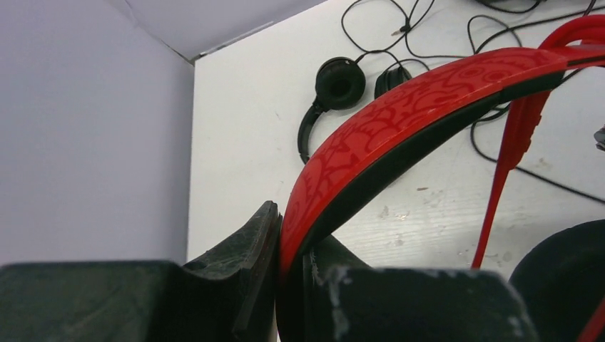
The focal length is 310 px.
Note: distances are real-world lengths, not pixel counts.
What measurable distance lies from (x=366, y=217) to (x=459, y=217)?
0.109 m

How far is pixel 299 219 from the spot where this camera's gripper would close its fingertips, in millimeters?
61

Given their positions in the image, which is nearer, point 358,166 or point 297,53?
point 358,166

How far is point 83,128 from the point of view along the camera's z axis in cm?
44.5

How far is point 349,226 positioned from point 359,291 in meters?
0.387

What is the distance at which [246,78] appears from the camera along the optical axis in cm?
56.8

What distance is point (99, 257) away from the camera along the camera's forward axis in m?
0.433

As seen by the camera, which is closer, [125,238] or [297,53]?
[125,238]

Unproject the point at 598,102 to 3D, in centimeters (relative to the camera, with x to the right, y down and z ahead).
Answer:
(31.1, -7.6, 32.0)

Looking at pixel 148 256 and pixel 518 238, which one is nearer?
pixel 518 238

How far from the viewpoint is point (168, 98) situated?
1.977ft

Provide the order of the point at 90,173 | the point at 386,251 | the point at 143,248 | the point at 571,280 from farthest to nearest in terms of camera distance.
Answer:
the point at 143,248 > the point at 90,173 > the point at 386,251 > the point at 571,280

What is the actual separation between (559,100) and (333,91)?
0.847 ft

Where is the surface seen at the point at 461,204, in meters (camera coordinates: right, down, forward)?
(0.187, 0.035, 0.355)

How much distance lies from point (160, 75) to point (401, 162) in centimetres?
62.4

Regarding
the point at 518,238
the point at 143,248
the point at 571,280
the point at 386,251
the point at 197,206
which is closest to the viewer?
the point at 571,280

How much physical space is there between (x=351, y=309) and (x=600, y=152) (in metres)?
0.409

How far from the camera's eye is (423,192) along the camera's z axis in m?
0.378

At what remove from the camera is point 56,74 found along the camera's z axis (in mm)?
425

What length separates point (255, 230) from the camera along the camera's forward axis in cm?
10.4

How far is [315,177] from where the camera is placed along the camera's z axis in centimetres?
9.2

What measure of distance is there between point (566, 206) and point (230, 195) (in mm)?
440

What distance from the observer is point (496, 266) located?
32.5 centimetres

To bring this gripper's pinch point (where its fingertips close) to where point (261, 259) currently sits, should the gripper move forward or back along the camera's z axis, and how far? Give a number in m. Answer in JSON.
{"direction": "back", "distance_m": 0.064}

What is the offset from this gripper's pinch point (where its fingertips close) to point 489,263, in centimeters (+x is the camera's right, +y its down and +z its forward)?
(20.8, 7.8, 17.9)

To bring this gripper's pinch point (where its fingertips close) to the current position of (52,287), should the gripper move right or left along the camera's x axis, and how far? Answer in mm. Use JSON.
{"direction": "left", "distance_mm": 22}

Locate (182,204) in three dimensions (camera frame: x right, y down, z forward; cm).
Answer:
(-22.4, 5.7, 58.2)
